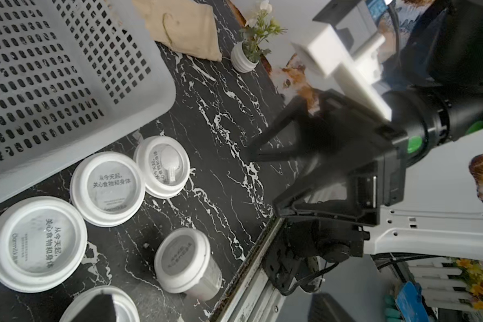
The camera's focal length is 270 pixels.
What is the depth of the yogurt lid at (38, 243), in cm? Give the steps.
Actual span ≈ 7.1 cm
Edges: (19, 202), (57, 285)
Span in the image = sqrt((57 - 19)^2 + (285 - 202)^2) = 91 px
Distance = focal length * actual span / span in the image = 270 * 7.1 / 91 = 21.1 cm
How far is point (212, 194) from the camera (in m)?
0.46
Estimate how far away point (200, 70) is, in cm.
53.5
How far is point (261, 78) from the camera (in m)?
0.67
